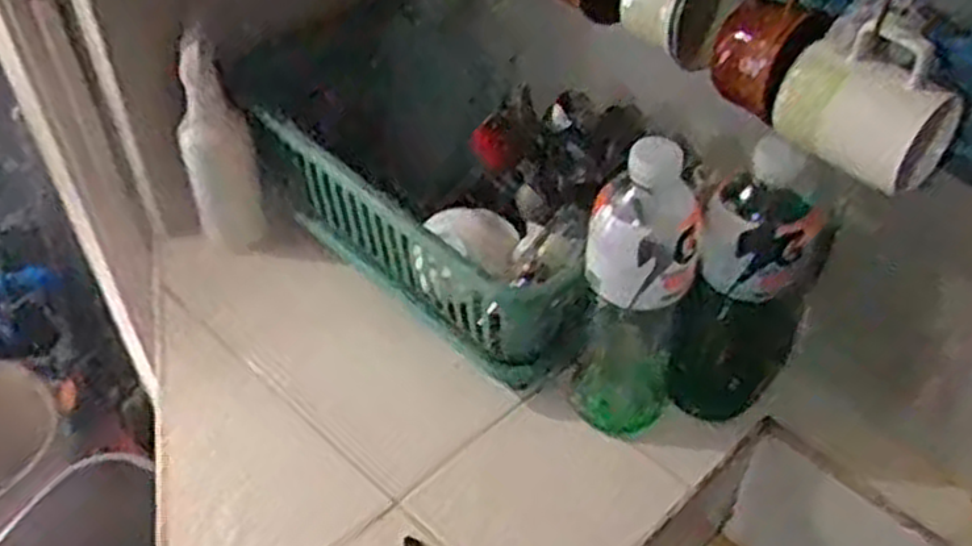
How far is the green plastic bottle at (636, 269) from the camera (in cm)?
85.8
